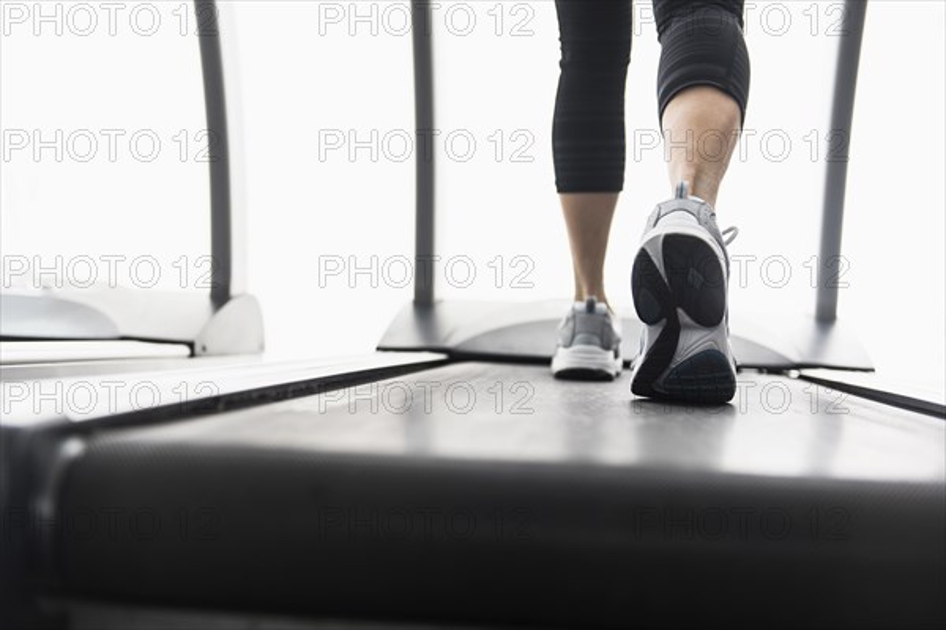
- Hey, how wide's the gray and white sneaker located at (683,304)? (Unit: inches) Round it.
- roughly 3 in
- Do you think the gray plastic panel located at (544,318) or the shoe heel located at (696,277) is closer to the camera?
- the shoe heel
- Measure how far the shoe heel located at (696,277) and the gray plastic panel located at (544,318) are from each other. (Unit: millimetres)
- roughly 1149 mm
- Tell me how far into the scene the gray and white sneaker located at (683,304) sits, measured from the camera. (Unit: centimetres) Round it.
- roughly 84 cm
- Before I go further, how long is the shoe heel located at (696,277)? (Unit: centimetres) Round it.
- roughly 8 cm
